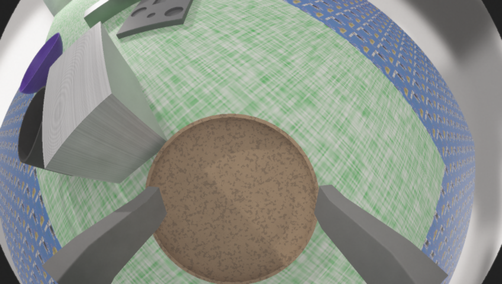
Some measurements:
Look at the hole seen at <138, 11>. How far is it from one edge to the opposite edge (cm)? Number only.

3.7

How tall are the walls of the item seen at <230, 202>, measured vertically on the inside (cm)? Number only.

1.5

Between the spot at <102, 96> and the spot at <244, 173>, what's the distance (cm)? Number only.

12.9

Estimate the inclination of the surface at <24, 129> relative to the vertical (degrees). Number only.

0

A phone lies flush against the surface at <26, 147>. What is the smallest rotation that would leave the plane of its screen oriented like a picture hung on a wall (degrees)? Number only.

0

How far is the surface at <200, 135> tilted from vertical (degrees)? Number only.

59

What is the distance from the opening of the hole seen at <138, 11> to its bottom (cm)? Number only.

0.6

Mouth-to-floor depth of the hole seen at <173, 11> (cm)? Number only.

0.7

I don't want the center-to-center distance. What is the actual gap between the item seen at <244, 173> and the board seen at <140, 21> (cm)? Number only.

20.0

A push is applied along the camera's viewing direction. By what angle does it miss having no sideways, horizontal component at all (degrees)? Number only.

17

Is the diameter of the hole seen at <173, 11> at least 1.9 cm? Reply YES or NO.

YES.

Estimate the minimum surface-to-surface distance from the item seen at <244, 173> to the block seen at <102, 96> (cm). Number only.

0.7

